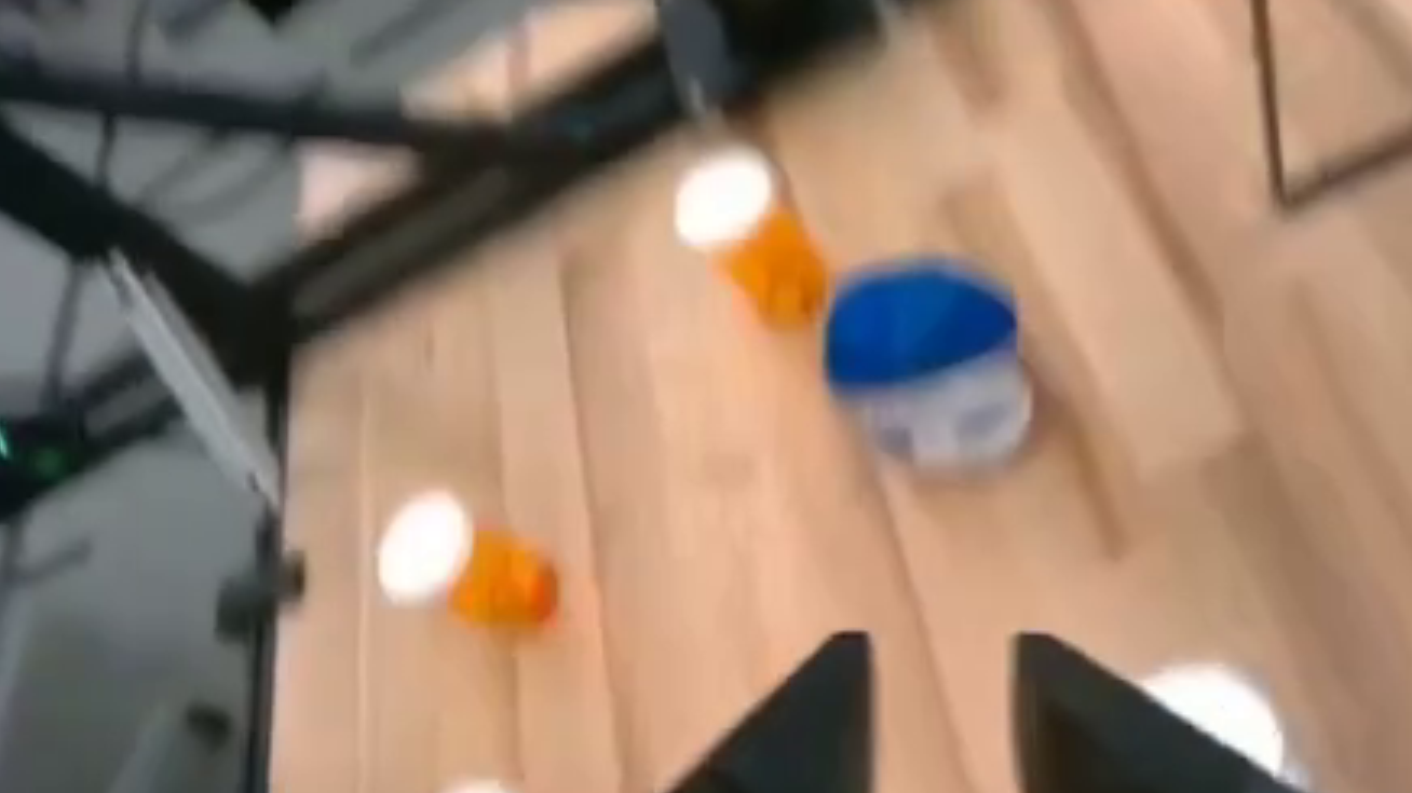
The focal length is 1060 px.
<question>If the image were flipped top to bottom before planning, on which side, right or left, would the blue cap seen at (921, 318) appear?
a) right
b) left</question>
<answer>a</answer>
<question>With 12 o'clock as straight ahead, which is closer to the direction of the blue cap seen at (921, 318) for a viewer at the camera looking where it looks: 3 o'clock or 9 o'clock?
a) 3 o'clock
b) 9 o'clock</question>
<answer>a</answer>
